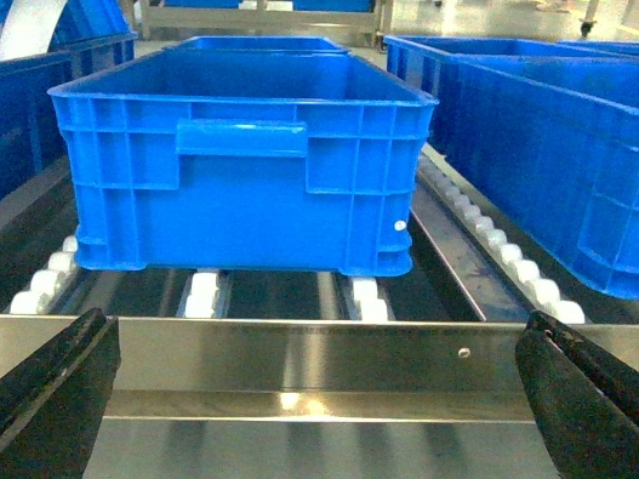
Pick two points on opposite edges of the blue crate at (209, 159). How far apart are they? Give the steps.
Physical span: about 28.8 cm
Opposite edges: (70, 157), (416, 164)
Span in pixels = sqrt((416 - 70)^2 + (164 - 157)^2) = 346 px
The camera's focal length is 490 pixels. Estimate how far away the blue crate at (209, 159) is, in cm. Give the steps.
Distance from the camera = focal length * physical span / span in pixels = 490 * 28.8 / 346 = 40.8 cm
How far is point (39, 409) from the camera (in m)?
0.07
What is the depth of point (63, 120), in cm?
39.3
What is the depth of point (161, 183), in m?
0.41
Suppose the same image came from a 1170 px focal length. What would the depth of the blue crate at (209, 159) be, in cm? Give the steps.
Distance from the camera = focal length * physical span / span in pixels = 1170 * 28.8 / 346 = 97.4 cm
